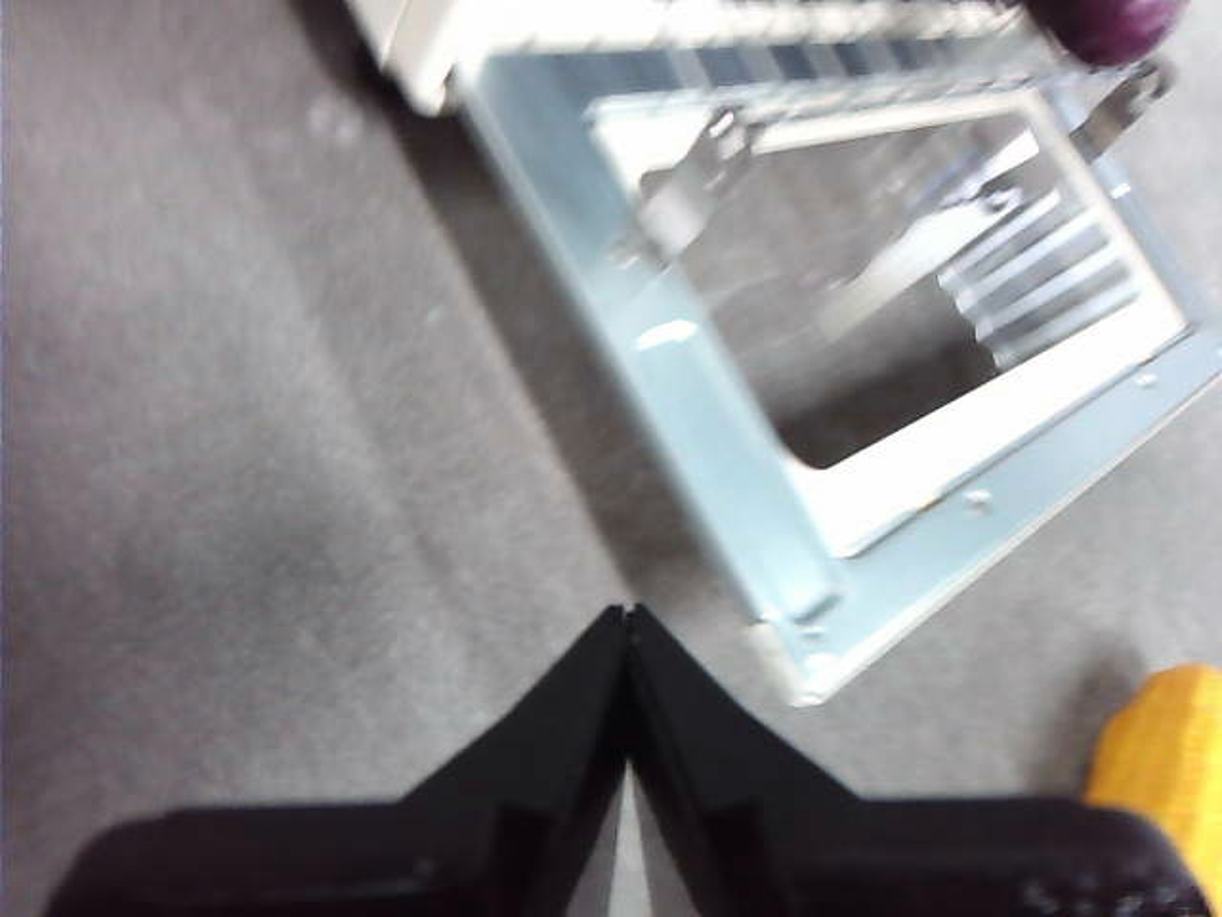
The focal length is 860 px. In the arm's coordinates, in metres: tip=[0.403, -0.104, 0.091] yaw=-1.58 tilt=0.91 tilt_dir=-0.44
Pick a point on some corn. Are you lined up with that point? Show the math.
Corn: at (1156, 768)
Where the gripper would land, going straight down: (454, 739)
Error right in the image ≈ 0.209 m
Error up in the image ≈ 0.002 m
Image right, in the arm's axes = (cos(yaw), sin(yaw)) = (cos(-1.58), sin(-1.58)) = (-0.009, -1.000)
Image up, in the arm's axes = (-sin(yaw), cos(yaw)) = (1.000, -0.009)
Move = error right * image right + error up * image up = 0.209 * (-0.009, -1.000) + 0.002 * (1.000, -0.009) = (0.000, -0.209) m
Goal = tip + move = (0.403, -0.104) + (0.000, -0.209) = (0.403, -0.313) m
Length of the move = sqrt(0.000^2 + (-0.209)^2) = 0.209 m
Lined up (within 0.02 m)? 0.209 >= 0.02, so no
